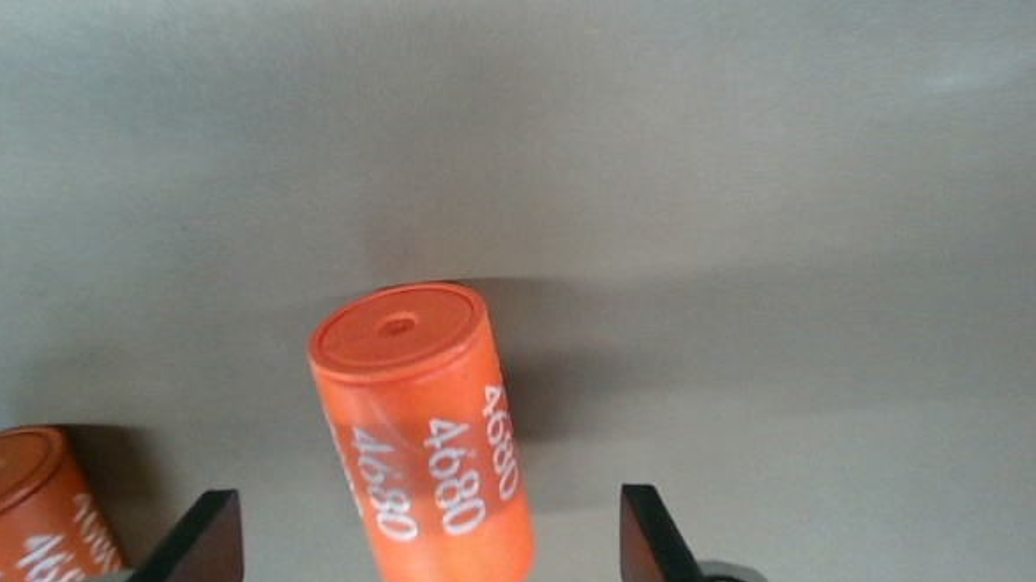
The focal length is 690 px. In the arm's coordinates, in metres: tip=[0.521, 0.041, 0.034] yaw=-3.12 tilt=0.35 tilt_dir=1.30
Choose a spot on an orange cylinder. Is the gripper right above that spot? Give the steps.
Orange cylinder: at (422, 448)
Spot straight below the gripper: (437, 490)
Gap right in the picture ≈ -0.004 m
Gap up in the picture ≈ 0.012 m
Picture right, in the arm's axes = (cos(yaw), sin(yaw)) = (cos(-3.12), sin(-3.12)) = (-1.000, -0.022)
Picture up, in the arm's axes = (-sin(yaw), cos(yaw)) = (0.022, -1.000)
Move = gap right · picture right + gap up · picture up = -0.004 · (-1.000, -0.022) + 0.012 · (0.022, -1.000) = (0.004, -0.012) m
New position = tip + move = (0.521, 0.041) + (0.004, -0.012) = (0.525, 0.029) m
Distance to move = √(0.004² + (-0.012)²) = 0.013 m
Lined up (within 0.02 m)? 0.013 < 0.02, so yes
